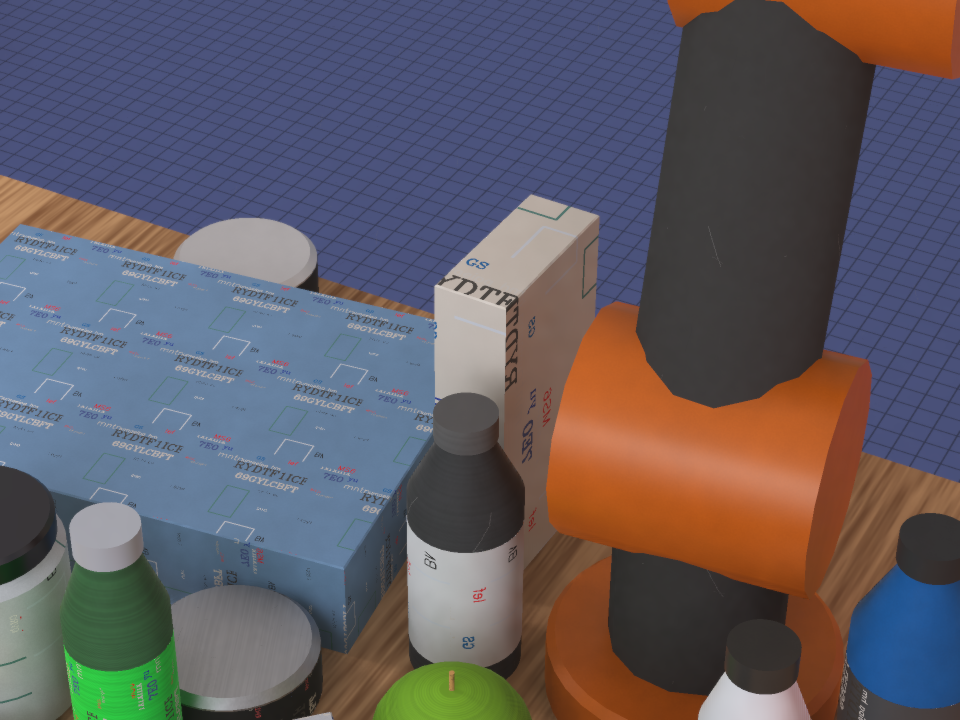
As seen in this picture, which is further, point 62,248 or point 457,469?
point 62,248

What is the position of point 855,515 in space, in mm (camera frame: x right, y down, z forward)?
(199, 82, 1189)

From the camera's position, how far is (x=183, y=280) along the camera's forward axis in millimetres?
1261

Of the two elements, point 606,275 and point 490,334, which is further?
point 606,275

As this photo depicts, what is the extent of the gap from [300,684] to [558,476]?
17.0 centimetres

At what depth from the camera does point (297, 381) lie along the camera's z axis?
118.6 centimetres

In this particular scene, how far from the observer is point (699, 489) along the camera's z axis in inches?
37.29

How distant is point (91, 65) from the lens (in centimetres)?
333.8

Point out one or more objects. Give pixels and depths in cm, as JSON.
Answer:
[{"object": "can", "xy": [246, 655], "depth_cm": 105.0}, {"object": "box", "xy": [218, 418], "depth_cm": 116.0}]

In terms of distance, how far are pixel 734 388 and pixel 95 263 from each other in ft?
1.535

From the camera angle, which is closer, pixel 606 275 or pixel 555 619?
pixel 555 619

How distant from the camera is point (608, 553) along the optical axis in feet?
3.816

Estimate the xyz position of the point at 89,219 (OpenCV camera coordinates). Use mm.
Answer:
(-246, -89, 1415)

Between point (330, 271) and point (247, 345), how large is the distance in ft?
5.568

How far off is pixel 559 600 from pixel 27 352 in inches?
12.95

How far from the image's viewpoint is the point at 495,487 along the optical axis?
1021 mm

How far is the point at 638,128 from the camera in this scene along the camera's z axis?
3.202 metres

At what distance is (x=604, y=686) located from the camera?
1.036 meters
